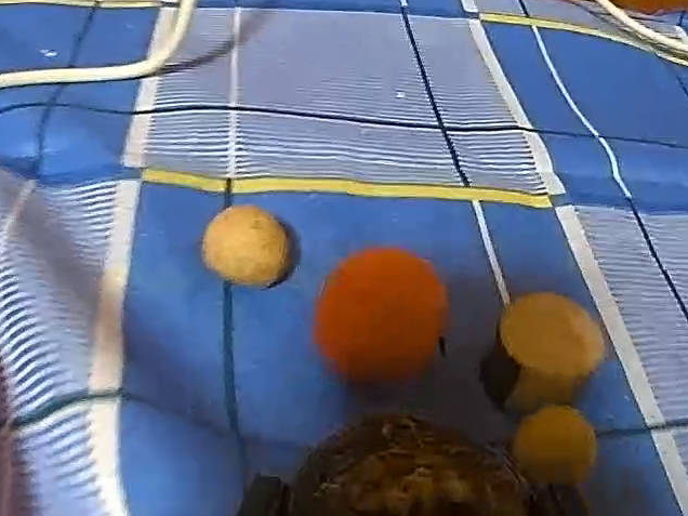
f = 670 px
If you trim the photo inward from its right edge, which gets cut off first, the tan ball seen at column 247, row 247 or the small yellow ball seen at column 552, row 441?
=> The small yellow ball
To drag a cursor across this photo from the tan ball seen at column 247, row 247 to the small yellow ball seen at column 552, row 441, which way would you move the mouse, right or left?
=> Right
